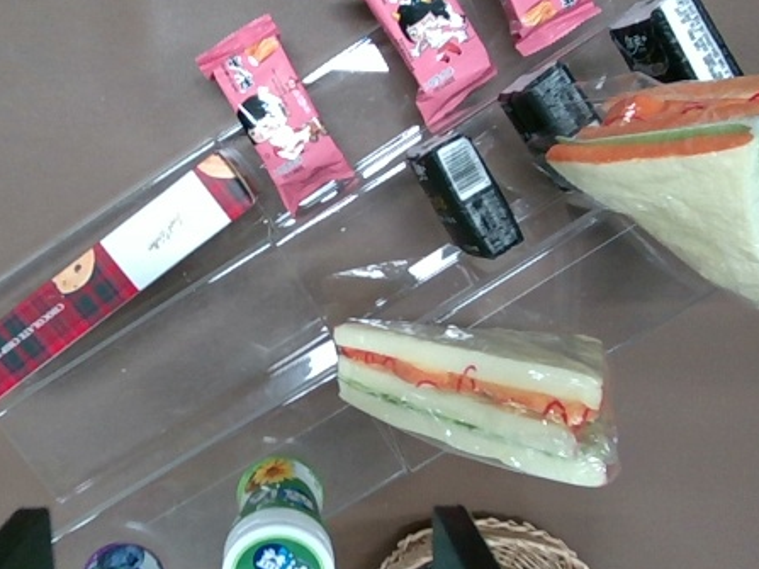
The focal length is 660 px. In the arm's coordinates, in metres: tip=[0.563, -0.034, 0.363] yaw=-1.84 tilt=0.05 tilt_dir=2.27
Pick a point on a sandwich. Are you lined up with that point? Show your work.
Sandwich: pixel (513, 398)
Where the gripper would land: (291, 277)
Error right in the image: about 0.106 m
Error up in the image: about -0.022 m
Image right, in the arm's axes = (cos(yaw), sin(yaw)) = (cos(-1.84), sin(-1.84)) = (-0.266, -0.964)
Image up, in the arm's axes = (-sin(yaw), cos(yaw)) = (0.964, -0.266)
Move = error right * image right + error up * image up = 0.106 * (-0.266, -0.964) + (-0.022) * (0.964, -0.266) = (-0.049, -0.096) m
Goal = tip + move = (0.563, -0.034) + (-0.049, -0.096) = (0.514, -0.130) m
Length of the move = sqrt((-0.049)^2 + (-0.096)^2) = 0.108 m
Lined up (within 0.02 m)? 0.108 >= 0.02, so no
